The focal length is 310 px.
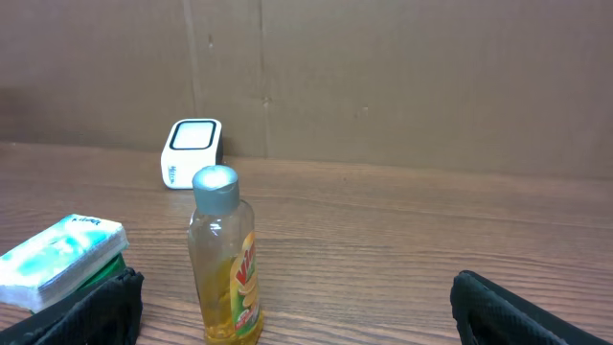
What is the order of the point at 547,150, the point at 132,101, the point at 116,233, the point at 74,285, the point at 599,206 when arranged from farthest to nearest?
the point at 132,101 → the point at 547,150 → the point at 599,206 → the point at 116,233 → the point at 74,285

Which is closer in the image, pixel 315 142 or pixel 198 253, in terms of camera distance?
pixel 198 253

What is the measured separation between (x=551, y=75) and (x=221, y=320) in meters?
0.615

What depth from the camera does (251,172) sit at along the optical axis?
1.926ft

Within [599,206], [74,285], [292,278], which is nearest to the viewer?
[74,285]

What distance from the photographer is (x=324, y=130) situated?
0.613 m

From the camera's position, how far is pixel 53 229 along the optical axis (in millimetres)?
239

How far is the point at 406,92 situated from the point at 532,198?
271 mm

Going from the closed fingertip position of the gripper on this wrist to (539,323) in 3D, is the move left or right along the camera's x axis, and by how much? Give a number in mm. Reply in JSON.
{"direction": "right", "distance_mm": 49}

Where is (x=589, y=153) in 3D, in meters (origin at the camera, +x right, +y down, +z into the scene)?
(0.515, -0.031, 0.554)

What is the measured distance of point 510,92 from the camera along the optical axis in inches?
20.97

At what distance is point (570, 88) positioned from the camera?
517 millimetres

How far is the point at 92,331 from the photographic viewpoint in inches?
2.88

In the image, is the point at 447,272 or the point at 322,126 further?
the point at 322,126

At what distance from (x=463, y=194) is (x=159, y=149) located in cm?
61.6

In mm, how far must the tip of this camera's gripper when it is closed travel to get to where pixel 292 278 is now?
264

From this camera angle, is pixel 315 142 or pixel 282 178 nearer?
pixel 282 178

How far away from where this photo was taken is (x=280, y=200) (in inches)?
19.51

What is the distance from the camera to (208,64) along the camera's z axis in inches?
23.39

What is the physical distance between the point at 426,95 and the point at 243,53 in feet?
1.123

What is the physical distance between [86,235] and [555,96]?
68.4 cm

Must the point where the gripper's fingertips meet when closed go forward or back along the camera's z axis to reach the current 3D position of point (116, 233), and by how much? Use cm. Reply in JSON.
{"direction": "forward", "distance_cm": 15.2}

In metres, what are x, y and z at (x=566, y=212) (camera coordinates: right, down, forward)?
(0.400, 0.063, 0.468)

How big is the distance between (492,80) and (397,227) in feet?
1.052

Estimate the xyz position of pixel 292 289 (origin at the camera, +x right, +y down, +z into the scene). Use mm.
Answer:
(-12, 126, 329)

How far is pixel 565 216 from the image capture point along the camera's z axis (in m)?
0.457

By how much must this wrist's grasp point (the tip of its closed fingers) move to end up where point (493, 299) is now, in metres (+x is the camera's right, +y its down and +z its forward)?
(0.047, -0.003, -0.019)
